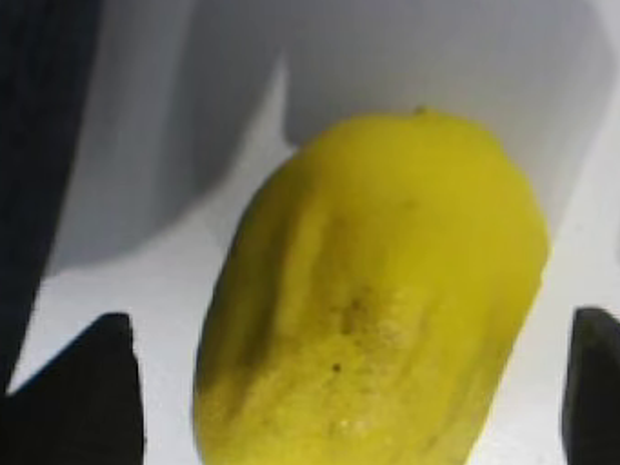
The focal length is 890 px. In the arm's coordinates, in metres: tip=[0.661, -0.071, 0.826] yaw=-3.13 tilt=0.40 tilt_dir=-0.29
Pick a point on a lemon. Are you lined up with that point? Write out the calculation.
Lemon: at (368, 353)
Spot straight below the gripper: (346, 372)
Offset right in the image ≈ 0.004 m
Offset up in the image ≈ 0.005 m
Image right, in the arm's axes = (cos(yaw), sin(yaw)) = (cos(-3.13), sin(-3.13)) = (-1.000, -0.012)
Image up, in the arm's axes = (-sin(yaw), cos(yaw)) = (0.012, -1.000)
Move = offset right × image right + offset up × image up = 0.004 × (-1.000, -0.012) + 0.005 × (0.012, -1.000) = (-0.004, -0.005) m
Goal = tip + move = (0.661, -0.071) + (-0.004, -0.005) = (0.657, -0.076) m
Length of the move = √((-0.004)² + (-0.005)²) = 0.006 m
Lined up (within 0.02 m)? 0.006 < 0.02, so yes
